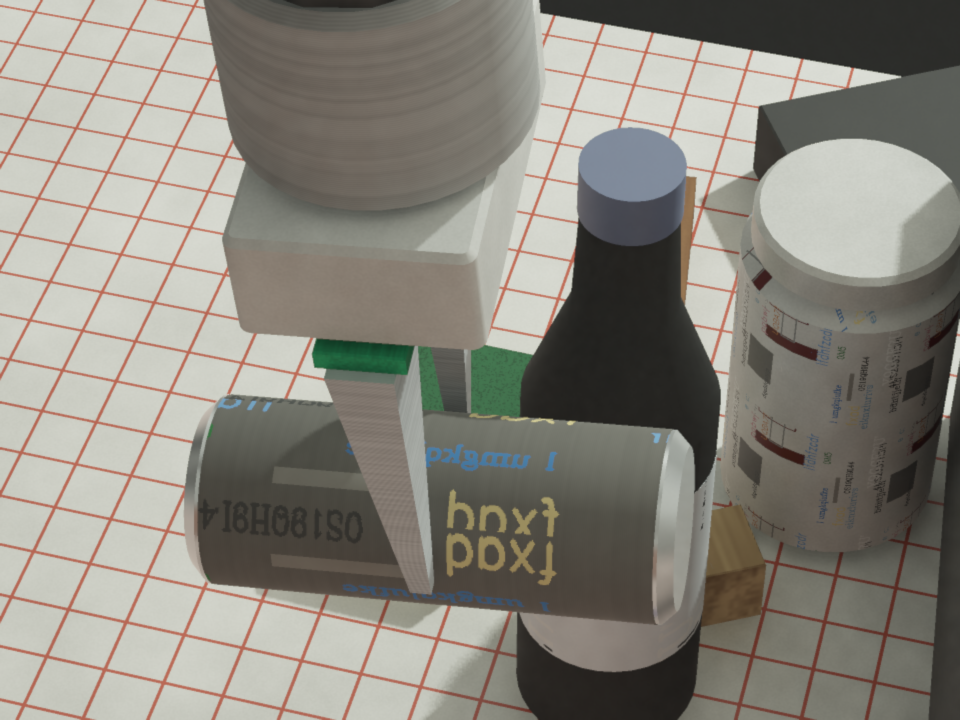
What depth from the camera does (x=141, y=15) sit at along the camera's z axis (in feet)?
3.96

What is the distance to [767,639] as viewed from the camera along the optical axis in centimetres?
98.7

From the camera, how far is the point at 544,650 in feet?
3.07

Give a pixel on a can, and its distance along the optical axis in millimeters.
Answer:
[487,511], 778 millimeters

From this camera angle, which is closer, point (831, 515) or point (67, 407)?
point (831, 515)

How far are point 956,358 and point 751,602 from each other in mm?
146

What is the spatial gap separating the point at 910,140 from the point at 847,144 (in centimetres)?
15.5

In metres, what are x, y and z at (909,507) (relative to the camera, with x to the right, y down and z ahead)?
(0.147, 0.050, 1.003)

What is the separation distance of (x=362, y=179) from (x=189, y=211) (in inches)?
18.73

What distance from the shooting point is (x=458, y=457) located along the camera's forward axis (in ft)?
2.57

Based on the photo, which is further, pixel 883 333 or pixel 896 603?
pixel 896 603

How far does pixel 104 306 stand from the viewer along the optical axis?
3.587ft

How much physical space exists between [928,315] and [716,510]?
108 millimetres

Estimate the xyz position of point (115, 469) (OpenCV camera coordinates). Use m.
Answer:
(-0.129, 0.039, 1.038)

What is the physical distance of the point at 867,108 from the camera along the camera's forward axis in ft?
3.67

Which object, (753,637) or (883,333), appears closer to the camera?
(883,333)

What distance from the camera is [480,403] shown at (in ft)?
3.35

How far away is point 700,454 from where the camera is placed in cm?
86.8
